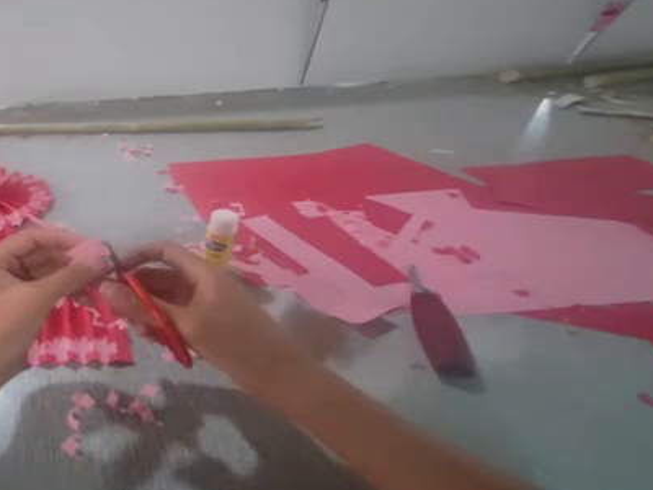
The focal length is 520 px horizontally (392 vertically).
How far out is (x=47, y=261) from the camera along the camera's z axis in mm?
334

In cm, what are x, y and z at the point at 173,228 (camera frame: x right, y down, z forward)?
(-14.5, -1.6, 59.7)

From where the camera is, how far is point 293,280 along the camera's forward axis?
1.863ft

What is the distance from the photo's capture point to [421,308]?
22.31 inches

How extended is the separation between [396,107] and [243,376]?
0.845 metres

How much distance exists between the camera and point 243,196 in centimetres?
68.9

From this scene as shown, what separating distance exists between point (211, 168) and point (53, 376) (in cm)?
45.4

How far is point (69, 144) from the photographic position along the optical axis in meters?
0.725

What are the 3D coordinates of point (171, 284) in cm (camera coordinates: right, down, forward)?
(-9.3, 4.1, 37.6)

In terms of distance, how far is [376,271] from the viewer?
1.992 ft

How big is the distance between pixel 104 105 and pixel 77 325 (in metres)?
0.645

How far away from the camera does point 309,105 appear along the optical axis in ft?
3.347

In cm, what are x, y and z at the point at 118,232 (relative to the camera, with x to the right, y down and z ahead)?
(-19.8, -0.8, 56.7)

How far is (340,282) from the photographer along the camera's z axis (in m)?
0.581

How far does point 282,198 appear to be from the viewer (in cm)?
70.4
